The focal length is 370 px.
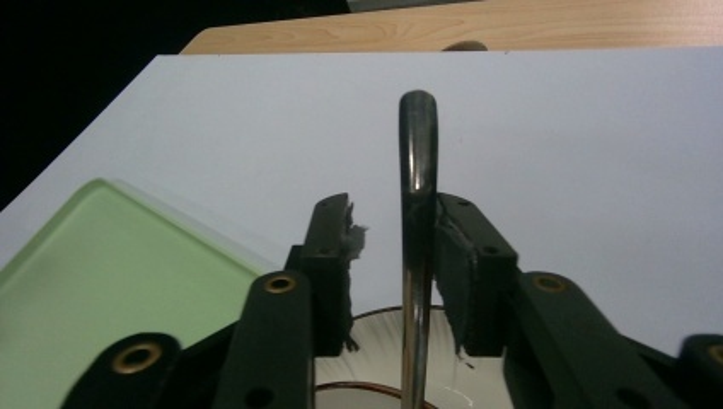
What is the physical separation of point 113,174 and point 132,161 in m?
0.028

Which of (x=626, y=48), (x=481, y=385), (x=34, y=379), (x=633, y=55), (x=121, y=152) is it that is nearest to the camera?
(x=481, y=385)

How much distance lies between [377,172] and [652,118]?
0.534 ft

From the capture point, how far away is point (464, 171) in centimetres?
23.4

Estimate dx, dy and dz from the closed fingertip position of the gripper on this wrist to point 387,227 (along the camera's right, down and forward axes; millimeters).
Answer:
(8, 8, 123)

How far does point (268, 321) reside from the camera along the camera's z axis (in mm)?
62

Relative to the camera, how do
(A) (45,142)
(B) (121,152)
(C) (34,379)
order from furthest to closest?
(A) (45,142) → (B) (121,152) → (C) (34,379)

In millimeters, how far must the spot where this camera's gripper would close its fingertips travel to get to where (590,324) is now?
61

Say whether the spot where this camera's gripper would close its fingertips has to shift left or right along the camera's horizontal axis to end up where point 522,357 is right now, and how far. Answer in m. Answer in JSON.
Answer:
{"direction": "right", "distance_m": 0.021}

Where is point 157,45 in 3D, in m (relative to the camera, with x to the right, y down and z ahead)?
(-0.535, -0.420, 0.970)

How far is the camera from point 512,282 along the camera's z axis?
7.3 cm

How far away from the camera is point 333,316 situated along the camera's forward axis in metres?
0.076

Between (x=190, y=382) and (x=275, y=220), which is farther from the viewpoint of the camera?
(x=275, y=220)

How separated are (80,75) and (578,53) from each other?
0.985 metres

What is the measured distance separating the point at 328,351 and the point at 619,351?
51 mm

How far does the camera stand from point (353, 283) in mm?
223

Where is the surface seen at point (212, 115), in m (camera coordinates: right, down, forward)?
(-0.169, -0.101, 0.420)

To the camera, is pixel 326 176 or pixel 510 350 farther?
pixel 326 176

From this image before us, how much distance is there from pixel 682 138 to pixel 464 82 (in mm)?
136

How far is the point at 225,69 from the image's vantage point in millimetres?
476

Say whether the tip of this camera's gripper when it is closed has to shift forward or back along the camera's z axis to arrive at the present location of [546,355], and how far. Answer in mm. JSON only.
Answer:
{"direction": "back", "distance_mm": 55}

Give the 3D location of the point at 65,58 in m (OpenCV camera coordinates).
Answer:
(-0.637, -0.314, 0.794)

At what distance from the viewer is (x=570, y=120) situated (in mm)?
222

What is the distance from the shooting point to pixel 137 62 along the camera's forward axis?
92.9 cm

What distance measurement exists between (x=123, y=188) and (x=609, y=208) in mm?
448

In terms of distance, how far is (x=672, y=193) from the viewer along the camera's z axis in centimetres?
17.8

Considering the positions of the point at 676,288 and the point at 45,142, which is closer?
the point at 676,288
